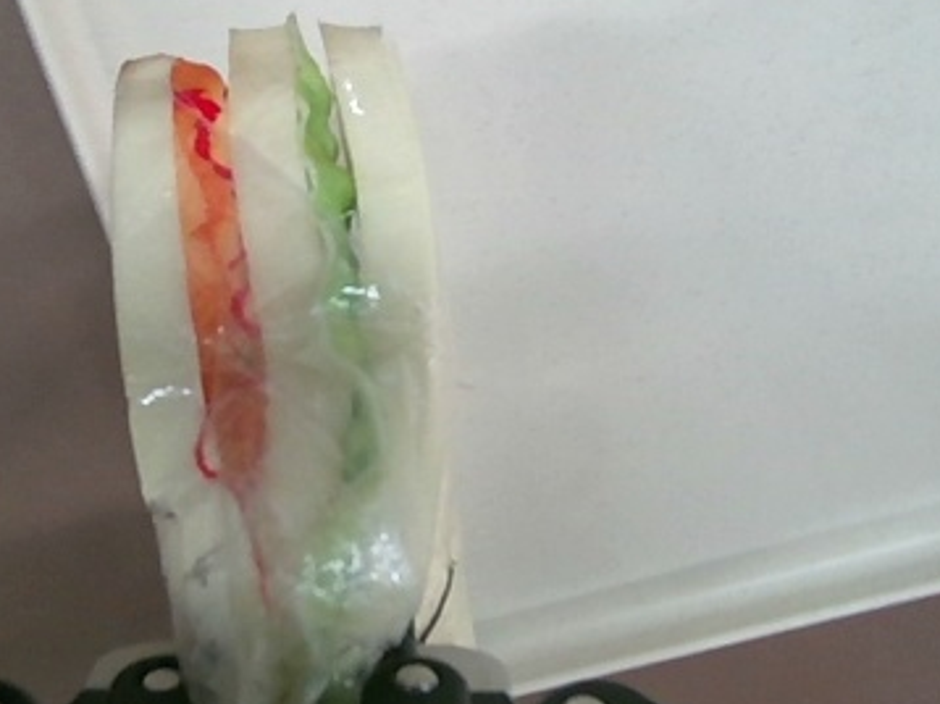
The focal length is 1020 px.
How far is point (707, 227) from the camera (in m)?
0.26
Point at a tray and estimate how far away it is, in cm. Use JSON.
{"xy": [810, 103], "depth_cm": 24.6}
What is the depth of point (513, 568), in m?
0.28
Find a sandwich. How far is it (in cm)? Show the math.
Pixel: (279, 471)
Edge pixels: (139, 467), (442, 442)
Apparent size = sqrt((442 - 139)^2 + (467 - 442)^2) = 304 px
Real size: about 4.1 cm
Distance from the camera = focal length * real size / apparent size = 1020 * 4.1 / 304 = 13.8 cm
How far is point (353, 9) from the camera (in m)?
0.25
